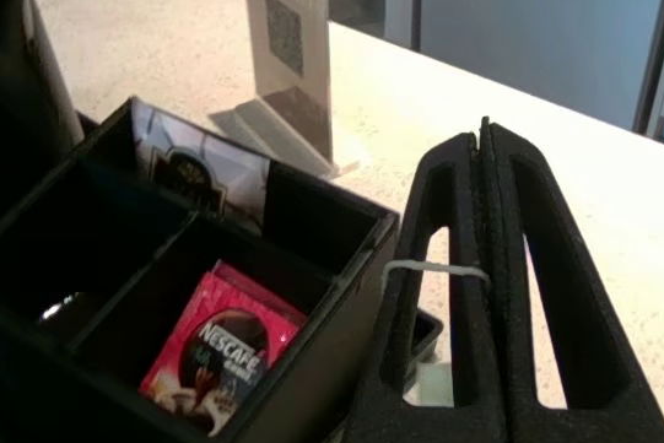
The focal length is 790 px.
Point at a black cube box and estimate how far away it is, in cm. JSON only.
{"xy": [71, 286], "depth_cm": 39.6}
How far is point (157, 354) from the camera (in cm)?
34.8
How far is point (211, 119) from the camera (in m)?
0.541
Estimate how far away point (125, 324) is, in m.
0.328
